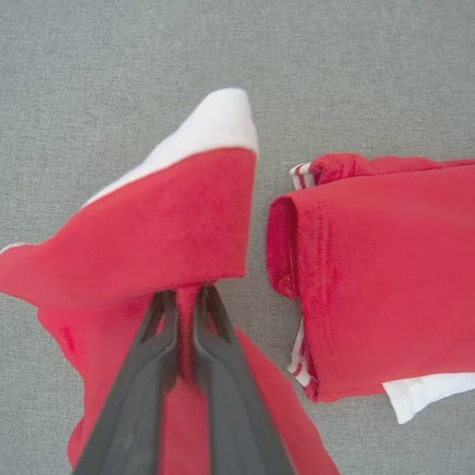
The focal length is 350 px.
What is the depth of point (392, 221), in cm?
19.3
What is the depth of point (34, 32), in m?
0.279
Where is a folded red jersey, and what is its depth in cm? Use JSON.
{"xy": [423, 268], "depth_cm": 20.0}
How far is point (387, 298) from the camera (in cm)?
20.4
